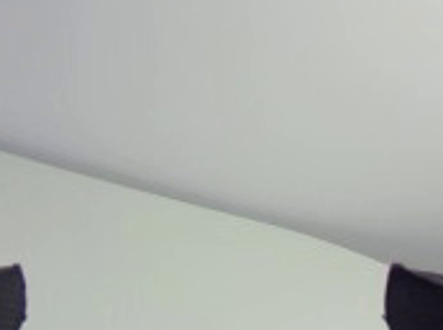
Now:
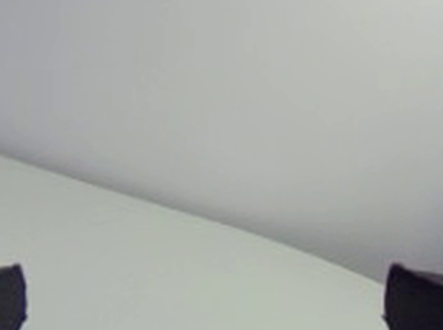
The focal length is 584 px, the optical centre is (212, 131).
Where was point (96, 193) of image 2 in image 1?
[150, 208]
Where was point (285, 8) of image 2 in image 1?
[346, 12]
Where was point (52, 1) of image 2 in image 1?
[96, 9]
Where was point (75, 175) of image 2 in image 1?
[129, 184]
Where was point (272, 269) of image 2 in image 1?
[327, 291]
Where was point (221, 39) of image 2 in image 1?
[278, 46]
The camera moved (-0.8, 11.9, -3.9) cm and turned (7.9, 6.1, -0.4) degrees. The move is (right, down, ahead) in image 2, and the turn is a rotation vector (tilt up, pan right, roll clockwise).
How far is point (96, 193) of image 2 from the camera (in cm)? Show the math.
Same point in image 1: (150, 208)
Lens distortion: small
With the camera's turn undone = (150, 208) rotated by (-7.9, -6.1, 0.4) degrees = (82, 294)
Disparity in y = 294 - 193 = 101 px
Pixels from centre = 294 - 131 = 163 px
Depth = (focal length · move down - pixels from centre · move ahead) / disparity = (584 · 11.9 - 163 · (-3.9)) / 101 = (6949.6 - (-635.7)) / 101 = 7585.3 / 101 = 75.1 cm
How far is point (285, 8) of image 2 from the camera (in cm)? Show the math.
Same point in image 1: (346, 12)
Lens distortion: too large to triangulate
Estimated depth ≈ 78.4 cm
